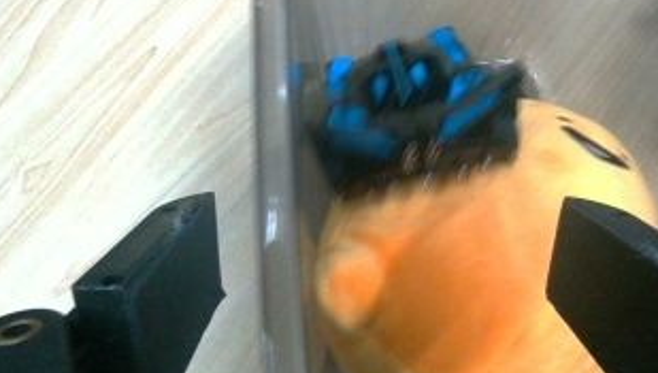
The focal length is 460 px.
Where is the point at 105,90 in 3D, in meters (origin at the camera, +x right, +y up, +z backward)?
(-0.132, 0.056, -0.279)

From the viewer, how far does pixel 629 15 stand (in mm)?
284

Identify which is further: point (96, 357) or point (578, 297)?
point (578, 297)

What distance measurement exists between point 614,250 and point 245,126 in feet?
0.716

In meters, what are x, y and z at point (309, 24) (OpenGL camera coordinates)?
(-0.012, 0.099, -0.289)

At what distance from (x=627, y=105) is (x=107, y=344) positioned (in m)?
0.295

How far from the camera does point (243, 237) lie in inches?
9.84

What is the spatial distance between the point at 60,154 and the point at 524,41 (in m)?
0.281

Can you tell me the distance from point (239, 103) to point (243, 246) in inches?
3.32

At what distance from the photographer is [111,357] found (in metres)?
0.069

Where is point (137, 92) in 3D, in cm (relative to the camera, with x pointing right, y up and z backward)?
(-11.3, 5.5, -27.8)

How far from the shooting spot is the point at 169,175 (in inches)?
10.31

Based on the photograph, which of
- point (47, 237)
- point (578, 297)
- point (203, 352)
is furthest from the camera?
point (47, 237)

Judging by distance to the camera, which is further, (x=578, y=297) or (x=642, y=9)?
(x=642, y=9)

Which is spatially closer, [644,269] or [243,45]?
[644,269]

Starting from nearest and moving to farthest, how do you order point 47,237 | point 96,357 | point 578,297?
point 96,357
point 578,297
point 47,237

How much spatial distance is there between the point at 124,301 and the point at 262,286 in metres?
0.179

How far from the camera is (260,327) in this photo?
236mm

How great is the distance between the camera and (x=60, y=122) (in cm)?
27.4

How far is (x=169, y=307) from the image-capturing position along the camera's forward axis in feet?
0.257

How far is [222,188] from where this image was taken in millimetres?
259

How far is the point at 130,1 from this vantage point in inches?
11.72

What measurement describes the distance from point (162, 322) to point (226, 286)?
17.1 cm
